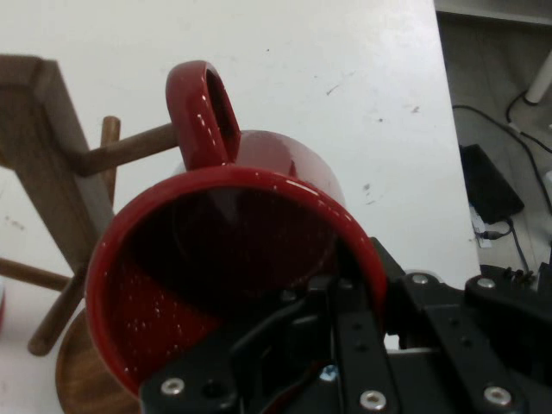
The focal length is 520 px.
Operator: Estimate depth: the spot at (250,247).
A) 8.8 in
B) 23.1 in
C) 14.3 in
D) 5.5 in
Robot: A
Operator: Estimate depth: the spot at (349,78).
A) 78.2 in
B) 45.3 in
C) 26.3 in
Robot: C
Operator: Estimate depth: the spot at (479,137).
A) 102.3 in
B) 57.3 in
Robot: B
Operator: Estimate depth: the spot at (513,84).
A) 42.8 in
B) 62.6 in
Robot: B
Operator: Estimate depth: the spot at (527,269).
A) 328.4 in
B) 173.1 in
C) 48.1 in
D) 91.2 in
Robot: C
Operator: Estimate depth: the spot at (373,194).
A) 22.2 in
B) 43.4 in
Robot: A
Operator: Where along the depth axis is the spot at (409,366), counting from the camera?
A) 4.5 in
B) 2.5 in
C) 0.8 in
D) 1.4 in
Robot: A
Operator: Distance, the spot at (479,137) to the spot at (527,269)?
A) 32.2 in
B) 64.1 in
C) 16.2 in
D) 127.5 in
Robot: C
